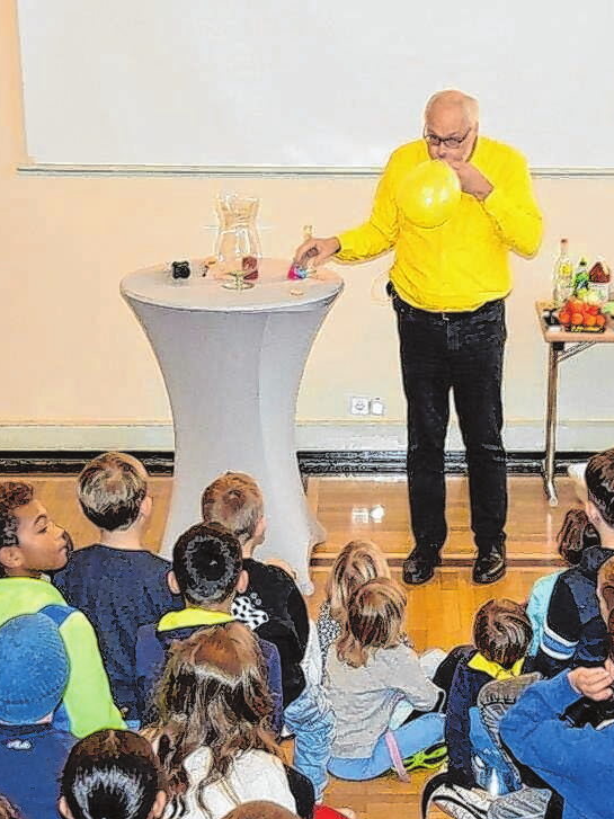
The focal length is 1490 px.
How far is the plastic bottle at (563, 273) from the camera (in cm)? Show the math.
Opposite edges: (564, 238), (560, 306)
Physical span ~ 27.5 cm
Span in the image = sqrt((564 - 560)**2 + (306 - 238)**2) = 68 px
Distance from the camera = focal length * physical span / span in the image = 1490 * 27.5 / 68 = 602.6 cm
